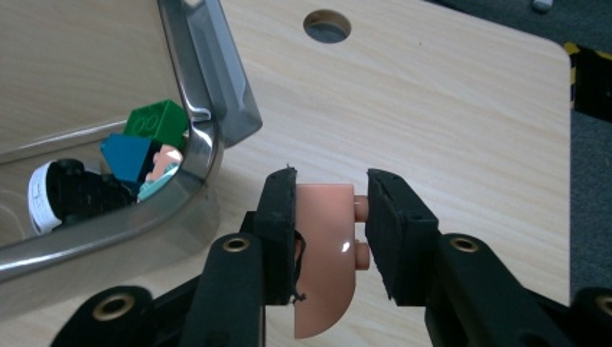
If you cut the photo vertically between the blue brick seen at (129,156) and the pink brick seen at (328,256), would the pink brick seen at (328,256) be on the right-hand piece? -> yes
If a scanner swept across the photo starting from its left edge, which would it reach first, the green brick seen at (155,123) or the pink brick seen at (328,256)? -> the green brick
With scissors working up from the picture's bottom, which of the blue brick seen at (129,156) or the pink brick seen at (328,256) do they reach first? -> the pink brick
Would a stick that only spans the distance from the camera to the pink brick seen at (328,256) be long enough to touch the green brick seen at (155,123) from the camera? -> no
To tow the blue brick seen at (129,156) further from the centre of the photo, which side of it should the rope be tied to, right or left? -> left
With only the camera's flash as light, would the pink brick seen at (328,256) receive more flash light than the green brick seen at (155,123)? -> yes
